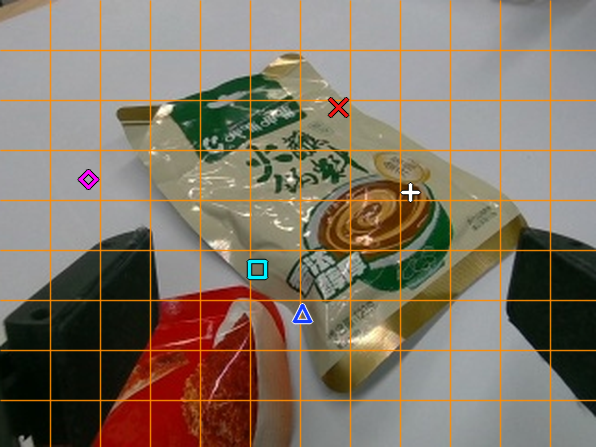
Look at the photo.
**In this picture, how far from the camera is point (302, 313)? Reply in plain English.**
Roughly 16.2 cm from the viewpoint.

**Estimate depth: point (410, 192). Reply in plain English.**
That's 19.0 cm.

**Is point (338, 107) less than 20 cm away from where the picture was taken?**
no

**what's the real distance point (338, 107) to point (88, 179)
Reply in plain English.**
roughly 15.1 cm

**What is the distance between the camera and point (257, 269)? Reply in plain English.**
Maybe 17.3 cm.

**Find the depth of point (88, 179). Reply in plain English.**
I'd say 21.9 cm.

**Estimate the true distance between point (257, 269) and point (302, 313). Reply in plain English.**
Just about 2.8 cm.

